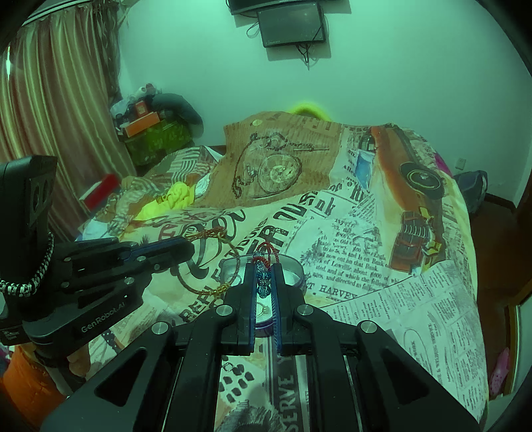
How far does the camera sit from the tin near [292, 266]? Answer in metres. 0.244 metres
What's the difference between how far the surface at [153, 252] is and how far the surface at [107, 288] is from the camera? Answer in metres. 0.050 metres
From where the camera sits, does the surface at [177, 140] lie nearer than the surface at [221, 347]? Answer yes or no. no
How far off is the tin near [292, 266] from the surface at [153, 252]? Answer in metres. 0.162 metres
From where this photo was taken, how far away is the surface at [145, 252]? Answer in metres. 0.137 metres
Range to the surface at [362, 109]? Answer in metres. 1.065 metres
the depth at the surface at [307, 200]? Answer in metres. 0.379 metres
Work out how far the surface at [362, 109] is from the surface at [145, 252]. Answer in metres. 1.411 metres
